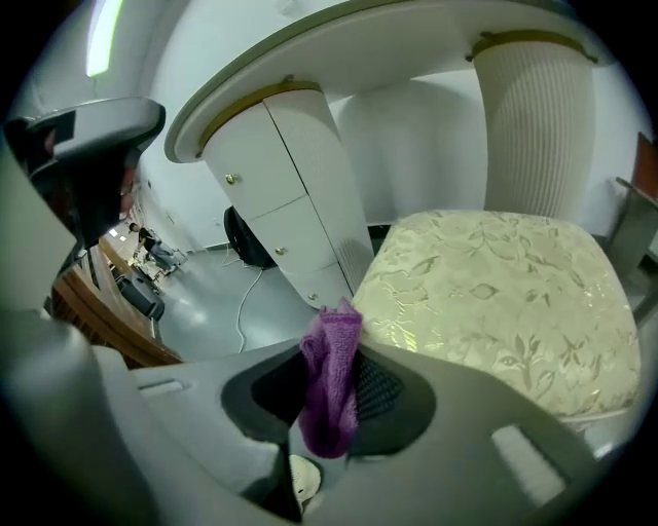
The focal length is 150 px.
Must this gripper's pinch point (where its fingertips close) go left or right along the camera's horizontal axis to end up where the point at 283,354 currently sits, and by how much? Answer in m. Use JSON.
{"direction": "left", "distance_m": 0.019}

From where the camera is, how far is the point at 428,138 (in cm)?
45.3

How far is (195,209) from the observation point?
1516 mm

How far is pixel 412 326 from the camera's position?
106 millimetres

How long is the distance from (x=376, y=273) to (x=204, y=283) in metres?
1.856

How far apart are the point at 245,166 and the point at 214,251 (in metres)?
2.347

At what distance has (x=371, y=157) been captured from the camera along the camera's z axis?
60.9cm

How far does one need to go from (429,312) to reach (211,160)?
489 millimetres

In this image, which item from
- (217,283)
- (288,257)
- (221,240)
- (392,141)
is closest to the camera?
(288,257)

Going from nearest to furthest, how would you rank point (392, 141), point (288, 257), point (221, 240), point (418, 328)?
point (418, 328)
point (288, 257)
point (392, 141)
point (221, 240)

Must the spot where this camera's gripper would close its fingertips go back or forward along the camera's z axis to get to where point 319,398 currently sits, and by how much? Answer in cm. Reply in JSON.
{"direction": "back", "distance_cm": 2.2}

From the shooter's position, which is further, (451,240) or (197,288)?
(197,288)

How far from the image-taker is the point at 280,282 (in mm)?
959

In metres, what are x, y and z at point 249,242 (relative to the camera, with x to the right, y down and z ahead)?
(-0.567, -0.139, 1.030)

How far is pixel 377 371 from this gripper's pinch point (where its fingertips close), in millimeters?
50

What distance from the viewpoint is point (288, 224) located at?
0.380m

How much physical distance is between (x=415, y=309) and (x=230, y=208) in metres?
1.169

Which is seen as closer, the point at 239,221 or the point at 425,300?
the point at 425,300

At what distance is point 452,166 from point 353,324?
0.770 m

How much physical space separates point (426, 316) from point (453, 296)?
31 millimetres

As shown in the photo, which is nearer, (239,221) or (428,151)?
(428,151)

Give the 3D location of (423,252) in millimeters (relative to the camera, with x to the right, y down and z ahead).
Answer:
(104, -11, 155)

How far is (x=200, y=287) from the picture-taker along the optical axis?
1.349 metres

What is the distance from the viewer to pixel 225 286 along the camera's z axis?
1.172 meters

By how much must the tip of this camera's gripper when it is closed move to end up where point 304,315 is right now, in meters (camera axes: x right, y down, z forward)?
(-0.108, 0.205, 0.611)

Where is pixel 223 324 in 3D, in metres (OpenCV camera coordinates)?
(-0.675, 0.396, 0.844)

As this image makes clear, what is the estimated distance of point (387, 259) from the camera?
17.3 cm
